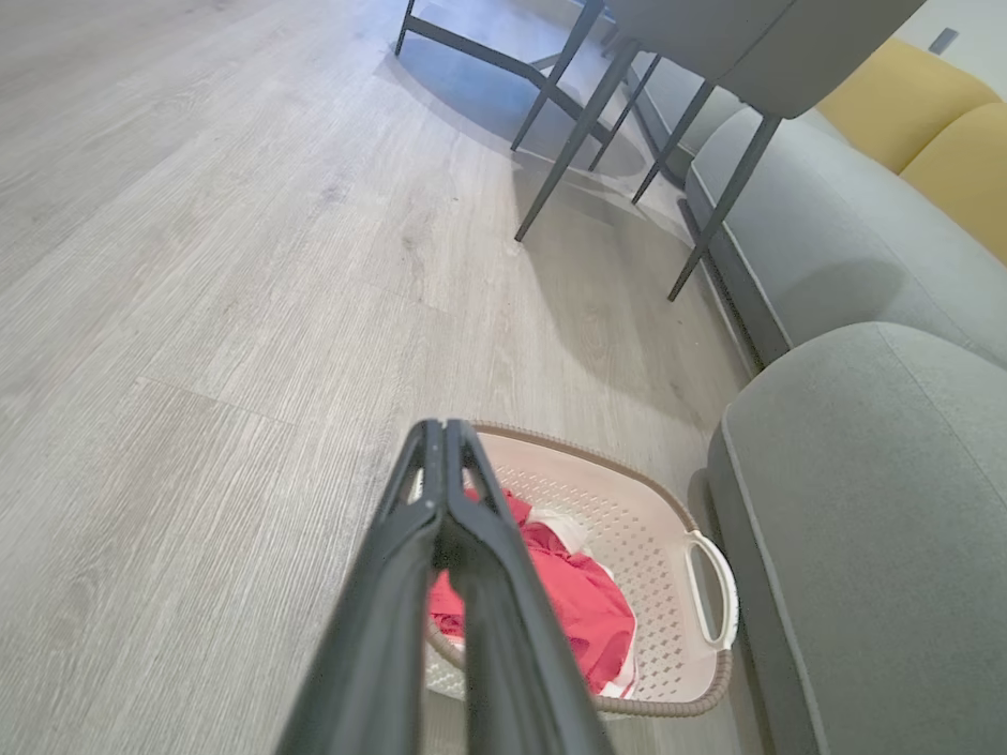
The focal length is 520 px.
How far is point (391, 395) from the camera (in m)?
0.706
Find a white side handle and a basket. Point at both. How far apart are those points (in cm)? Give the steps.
White side handle: pixel (700, 542), depth ≈ 50.7 cm
Basket: pixel (561, 478), depth ≈ 56.6 cm
Difference across the image ≈ 13.6 cm
Depth difference = 56.6 - 50.7 = 5.9 cm
Distance = sqrt(difference across the image^2 + depth difference^2) = sqrt(13.6^2 + 5.9^2) = 14.8 cm
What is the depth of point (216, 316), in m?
0.693
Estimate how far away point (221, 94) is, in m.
1.089
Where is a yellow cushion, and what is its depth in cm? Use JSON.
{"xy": [910, 92], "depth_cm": 163.1}
